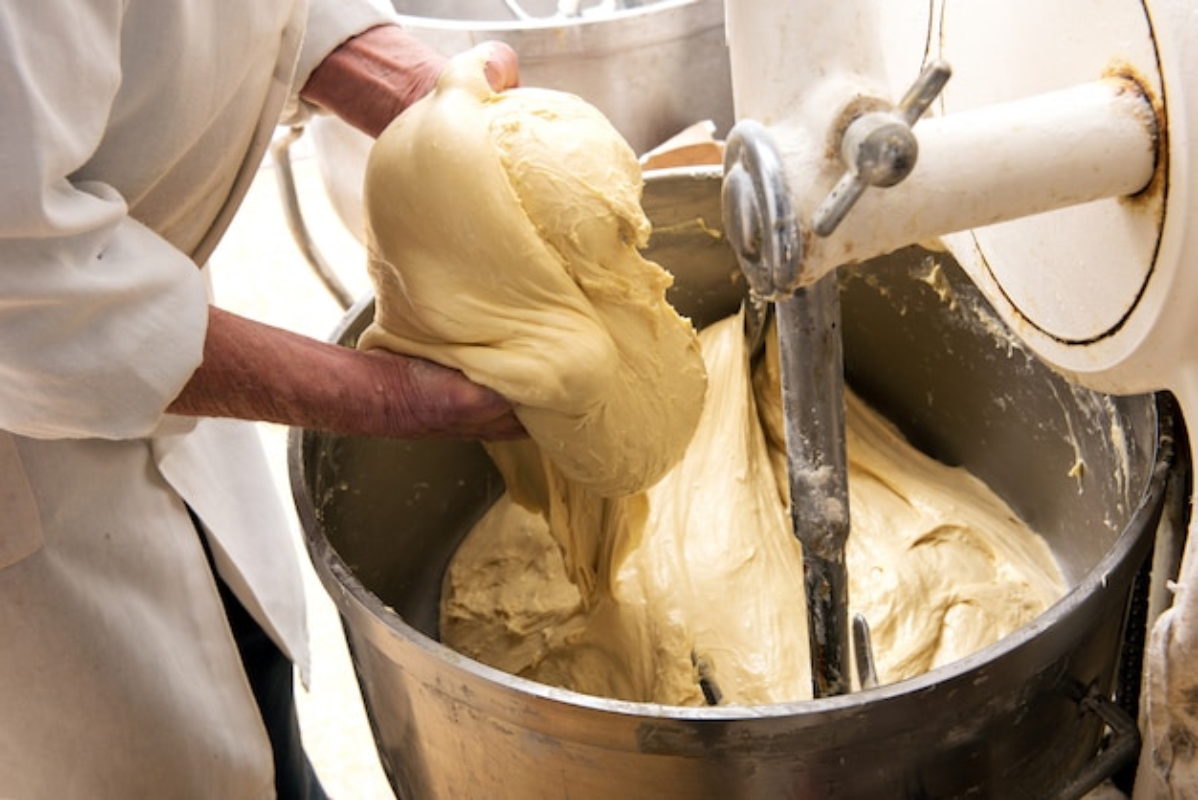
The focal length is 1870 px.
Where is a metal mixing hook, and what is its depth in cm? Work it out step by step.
Location: (804, 385)
Edges: (747, 121), (844, 689)
Size in pixels = sqrt((844 - 747)^2 + (689 - 121)^2) = 576 px
Actual size: about 37.1 cm
Depth = focal length * actual size / size in pixels = 1870 * 37.1 / 576 = 120.4 cm
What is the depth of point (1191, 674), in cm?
117.3
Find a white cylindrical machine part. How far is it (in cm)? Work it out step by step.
Location: (996, 171)
Edges: (804, 244), (1153, 117)
Size in pixels = sqrt((1153 - 804)^2 + (244 - 117)^2) = 371 px
Actual size: about 21.1 cm
Depth = focal length * actual size / size in pixels = 1870 * 21.1 / 371 = 106.4 cm
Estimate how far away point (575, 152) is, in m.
1.363
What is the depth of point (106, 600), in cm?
146.4
